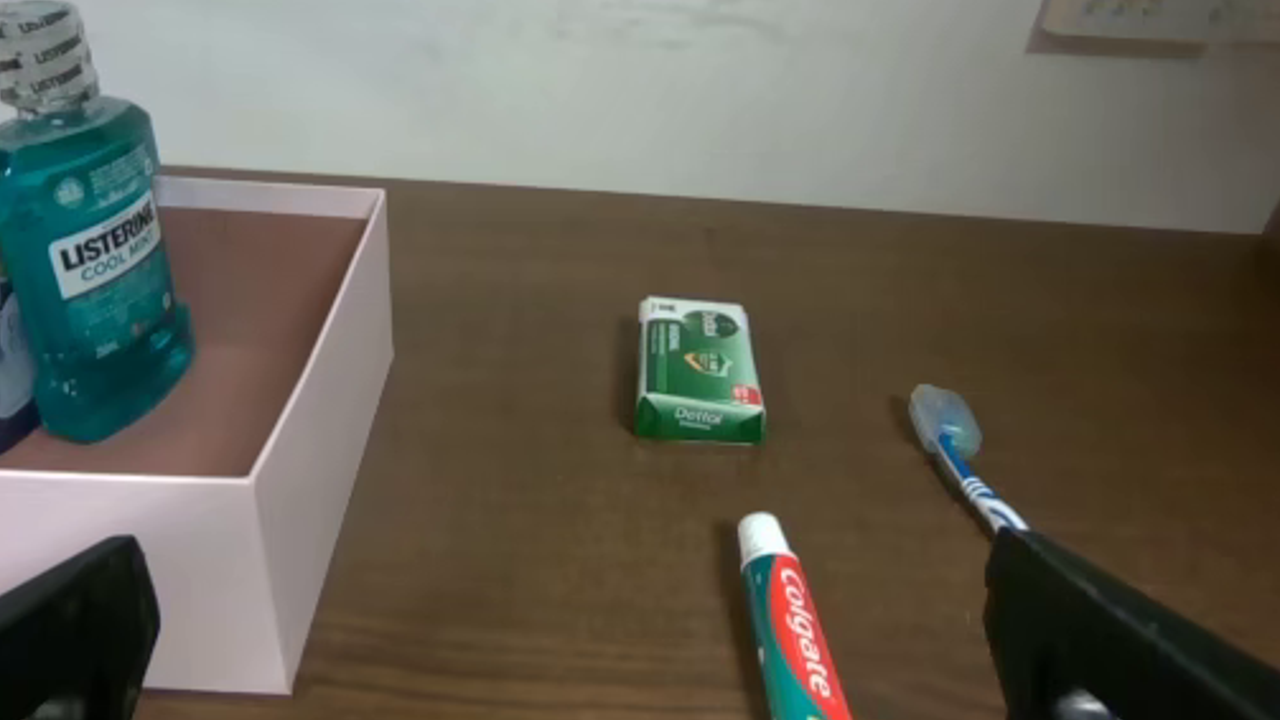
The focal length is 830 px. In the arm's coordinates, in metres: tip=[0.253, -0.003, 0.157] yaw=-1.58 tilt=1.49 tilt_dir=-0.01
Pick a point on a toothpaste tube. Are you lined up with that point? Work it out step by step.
Toothpaste tube: pixel (797, 667)
Where the gripper would land if lowered vertically: below the image
Error right in the image ≈ 0.086 m
Error up in the image ≈ 0.101 m
Image right, in the arm's axes = (cos(yaw), sin(yaw)) = (cos(-1.58), sin(-1.58)) = (-0.009, -1.000)
Image up, in the arm's axes = (-sin(yaw), cos(yaw)) = (1.000, -0.009)
Move = error right × image right + error up × image up = 0.086 × (-0.009, -1.000) + 0.101 × (1.000, -0.009) = (0.100, -0.087) m
Goal = tip + move = (0.253, -0.003) + (0.100, -0.087) = (0.353, -0.090) m
Length of the move = √(0.100² + (-0.087)²) = 0.133 m
Lined up (within 0.02 m)? 0.133 ≥ 0.02, so no
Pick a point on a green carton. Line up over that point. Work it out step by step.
Green carton: pixel (701, 405)
Where the gripper would land if lowered vertically: below the image
Error right in the image ≈ 0.074 m
Error up in the image ≈ 0.227 m
Image right, in the arm's axes = (cos(yaw), sin(yaw)) = (cos(-1.58), sin(-1.58)) = (-0.009, -1.000)
Image up, in the arm's axes = (-sin(yaw), cos(yaw)) = (1.000, -0.009)
Move = error right × image right + error up × image up = 0.074 × (-0.009, -1.000) + 0.227 × (1.000, -0.009) = (0.226, -0.076) m
Goal = tip + move = (0.253, -0.003) + (0.226, -0.076) = (0.479, -0.079) m
Length of the move = √(0.226² + (-0.076)²) = 0.238 m
Lined up before moving (within 0.02 m)? 0.238 ≥ 0.02, so no
